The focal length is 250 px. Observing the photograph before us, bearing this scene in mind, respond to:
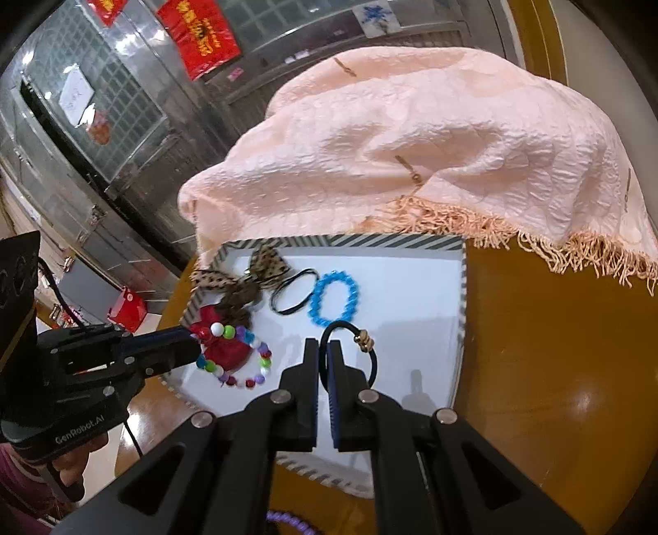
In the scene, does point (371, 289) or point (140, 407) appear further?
point (140, 407)

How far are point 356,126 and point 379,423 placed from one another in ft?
1.08

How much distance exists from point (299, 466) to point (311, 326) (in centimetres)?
14.3

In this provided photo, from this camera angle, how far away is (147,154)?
2.295 ft

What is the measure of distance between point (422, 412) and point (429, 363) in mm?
43

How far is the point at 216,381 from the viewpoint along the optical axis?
0.900 feet

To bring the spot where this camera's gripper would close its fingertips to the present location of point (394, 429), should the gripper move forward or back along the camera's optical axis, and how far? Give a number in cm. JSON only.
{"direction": "back", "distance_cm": 6.8}

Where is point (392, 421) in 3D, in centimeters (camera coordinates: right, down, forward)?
(2.2, 4.2, 6.5)

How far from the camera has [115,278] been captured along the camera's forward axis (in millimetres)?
2135

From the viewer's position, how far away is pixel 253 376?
0.26 metres

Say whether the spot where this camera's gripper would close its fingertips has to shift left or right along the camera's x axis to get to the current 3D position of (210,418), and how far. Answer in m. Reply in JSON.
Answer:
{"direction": "left", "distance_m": 0.034}

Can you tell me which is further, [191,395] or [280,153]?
[280,153]

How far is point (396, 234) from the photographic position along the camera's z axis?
0.774 ft

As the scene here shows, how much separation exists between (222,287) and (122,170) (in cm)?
99.7

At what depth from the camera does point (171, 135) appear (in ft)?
2.05

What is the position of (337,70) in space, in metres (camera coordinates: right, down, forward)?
(0.036, -0.399, 0.352)

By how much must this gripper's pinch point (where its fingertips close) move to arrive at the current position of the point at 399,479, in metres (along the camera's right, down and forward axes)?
(0.018, 0.010, -0.086)

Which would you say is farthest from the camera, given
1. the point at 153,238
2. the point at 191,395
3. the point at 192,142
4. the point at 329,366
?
the point at 153,238

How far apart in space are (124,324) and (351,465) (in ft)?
9.17

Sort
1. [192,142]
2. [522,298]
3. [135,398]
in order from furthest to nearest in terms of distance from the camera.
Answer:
[192,142], [135,398], [522,298]

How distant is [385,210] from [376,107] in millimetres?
159

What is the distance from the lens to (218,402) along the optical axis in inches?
10.09

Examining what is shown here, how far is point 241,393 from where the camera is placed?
25.1 cm

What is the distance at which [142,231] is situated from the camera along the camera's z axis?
111.6 centimetres

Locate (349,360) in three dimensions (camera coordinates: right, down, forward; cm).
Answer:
(2.9, 7.3, 22.4)

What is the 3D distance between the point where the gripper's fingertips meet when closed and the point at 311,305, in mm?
141

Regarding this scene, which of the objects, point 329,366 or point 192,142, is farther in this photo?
point 192,142
